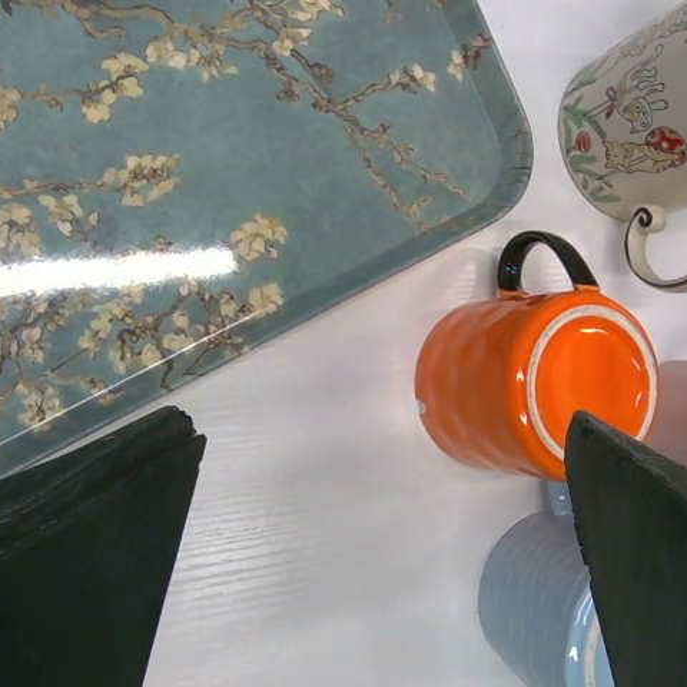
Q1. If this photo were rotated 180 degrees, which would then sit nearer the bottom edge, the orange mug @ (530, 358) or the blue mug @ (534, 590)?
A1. the orange mug

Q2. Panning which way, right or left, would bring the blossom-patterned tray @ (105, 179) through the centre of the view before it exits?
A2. left

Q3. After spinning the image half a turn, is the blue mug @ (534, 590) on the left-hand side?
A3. yes

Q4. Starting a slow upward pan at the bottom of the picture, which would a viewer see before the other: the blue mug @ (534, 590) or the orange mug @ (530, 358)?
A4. the blue mug

